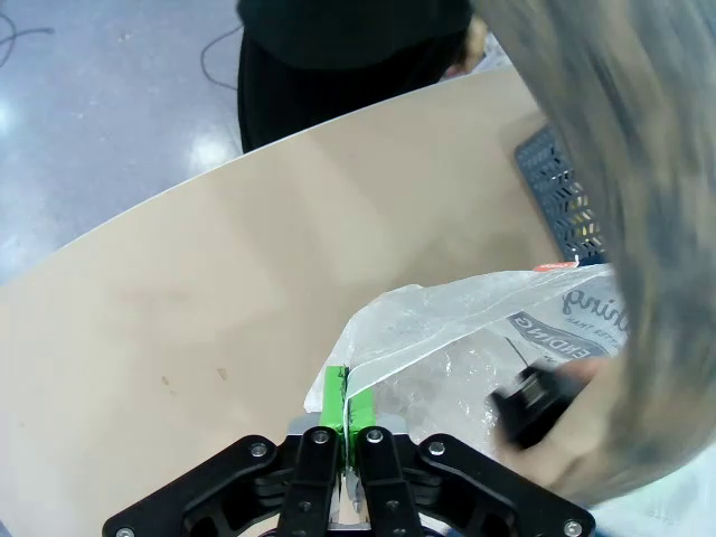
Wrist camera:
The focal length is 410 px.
Prompt: Does the gap between the lens and the point at (508, 152) exceed 0.3 m? (yes/no)
Response: Yes

Prompt: Camera-to-point at (338, 145) range? In m, please. Roughly is fine. Number only.
Response: 0.39

Prompt: depth from camera for the point at (200, 62)
In m, please. Roughly is fine. Number only.
Response: 0.78

